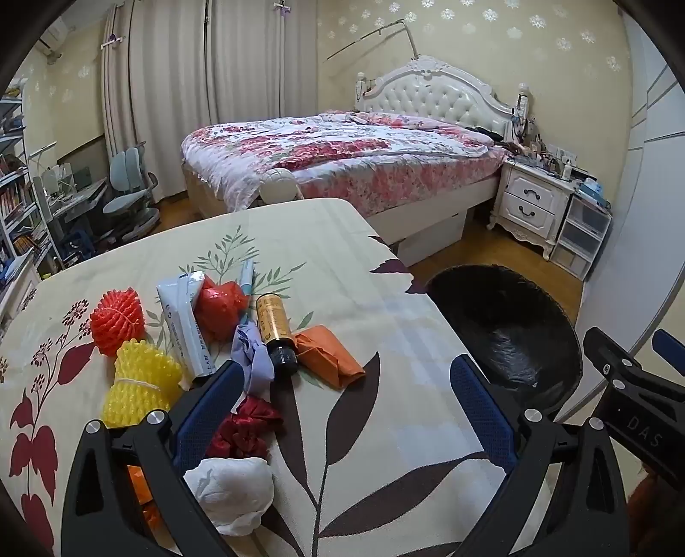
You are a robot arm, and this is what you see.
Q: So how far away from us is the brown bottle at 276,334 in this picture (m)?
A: 0.182
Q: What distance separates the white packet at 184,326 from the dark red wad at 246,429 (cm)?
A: 8.0
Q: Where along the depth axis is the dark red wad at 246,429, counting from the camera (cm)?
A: 12.9
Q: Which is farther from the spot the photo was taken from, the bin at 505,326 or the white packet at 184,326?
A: bin
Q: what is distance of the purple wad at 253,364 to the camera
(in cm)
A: 15.4
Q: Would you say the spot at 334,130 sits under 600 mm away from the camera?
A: no
